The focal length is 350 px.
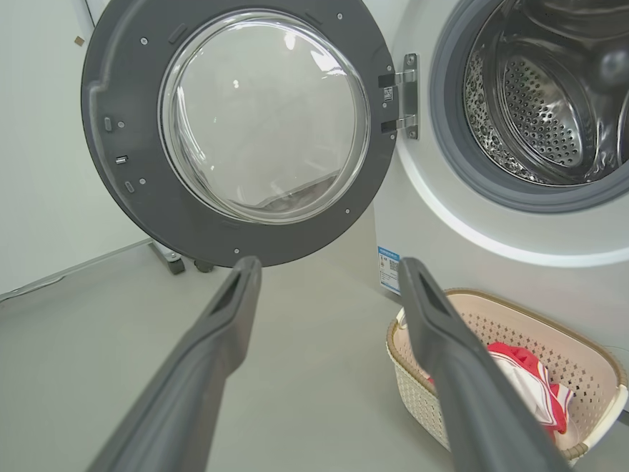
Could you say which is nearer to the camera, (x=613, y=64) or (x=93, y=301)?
(x=613, y=64)

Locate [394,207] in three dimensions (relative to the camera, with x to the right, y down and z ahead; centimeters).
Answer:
(15.4, -5.5, 68.4)

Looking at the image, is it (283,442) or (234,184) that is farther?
(283,442)

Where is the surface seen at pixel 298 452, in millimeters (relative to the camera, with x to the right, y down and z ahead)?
(-24, 333, 520)

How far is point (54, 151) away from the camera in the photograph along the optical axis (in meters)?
0.983

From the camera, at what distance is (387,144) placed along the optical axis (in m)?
0.587

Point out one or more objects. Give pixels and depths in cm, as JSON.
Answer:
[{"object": "drum", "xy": [565, 86], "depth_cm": 68.8}]

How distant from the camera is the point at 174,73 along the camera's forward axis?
0.427 metres

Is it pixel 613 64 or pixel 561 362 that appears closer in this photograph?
pixel 561 362

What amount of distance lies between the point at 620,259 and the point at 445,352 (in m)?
0.478

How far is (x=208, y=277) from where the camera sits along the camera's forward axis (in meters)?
1.011

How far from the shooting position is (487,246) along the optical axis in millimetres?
558

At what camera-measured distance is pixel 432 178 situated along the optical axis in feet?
2.010

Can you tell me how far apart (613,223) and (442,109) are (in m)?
0.279

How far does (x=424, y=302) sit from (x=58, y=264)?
1.261 meters

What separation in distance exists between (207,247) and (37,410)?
50.4 cm

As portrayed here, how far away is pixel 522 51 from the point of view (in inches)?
28.57

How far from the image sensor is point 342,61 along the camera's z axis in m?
0.462
